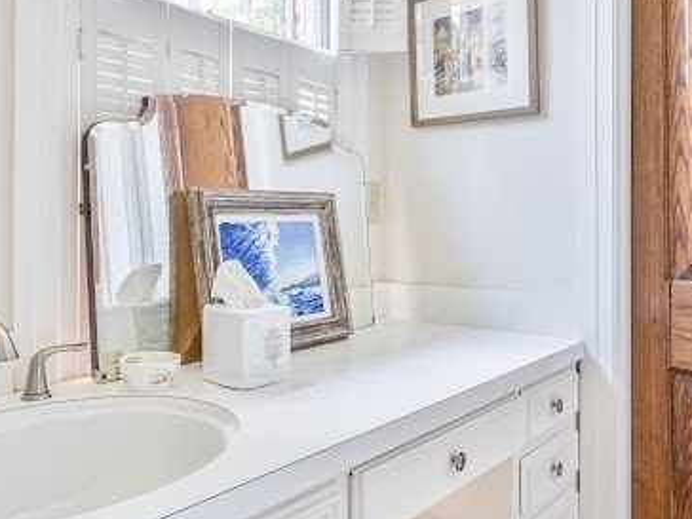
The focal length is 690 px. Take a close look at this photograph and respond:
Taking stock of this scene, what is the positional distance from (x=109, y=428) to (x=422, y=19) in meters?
1.41

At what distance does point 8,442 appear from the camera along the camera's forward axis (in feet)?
3.54

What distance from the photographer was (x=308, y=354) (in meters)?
1.60

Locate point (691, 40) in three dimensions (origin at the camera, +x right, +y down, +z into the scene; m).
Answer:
(0.82, -0.52, 1.62)

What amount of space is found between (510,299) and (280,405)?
35.8 inches

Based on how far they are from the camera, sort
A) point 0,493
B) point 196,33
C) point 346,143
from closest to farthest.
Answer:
point 0,493, point 196,33, point 346,143

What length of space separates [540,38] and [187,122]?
0.95m

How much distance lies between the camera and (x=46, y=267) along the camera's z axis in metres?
1.25

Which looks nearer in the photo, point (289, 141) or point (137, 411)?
point (137, 411)

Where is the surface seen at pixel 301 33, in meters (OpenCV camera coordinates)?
(-0.13, -0.65, 1.91)

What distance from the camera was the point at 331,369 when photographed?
145 cm

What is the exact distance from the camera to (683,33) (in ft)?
5.34

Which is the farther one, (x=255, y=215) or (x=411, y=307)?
(x=411, y=307)

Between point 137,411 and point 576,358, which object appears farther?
point 576,358

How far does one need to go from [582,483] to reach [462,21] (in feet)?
4.10

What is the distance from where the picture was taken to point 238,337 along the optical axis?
1.26 metres

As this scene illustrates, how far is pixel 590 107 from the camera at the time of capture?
1704 mm

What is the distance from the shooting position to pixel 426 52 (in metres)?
1.97

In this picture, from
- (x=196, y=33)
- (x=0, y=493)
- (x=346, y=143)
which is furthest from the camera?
(x=346, y=143)

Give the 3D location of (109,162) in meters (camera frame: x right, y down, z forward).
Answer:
(-0.46, -0.19, 1.32)

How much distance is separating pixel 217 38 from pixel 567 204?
3.17 ft

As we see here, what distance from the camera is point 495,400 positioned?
55.8 inches

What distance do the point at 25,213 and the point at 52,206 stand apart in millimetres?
54
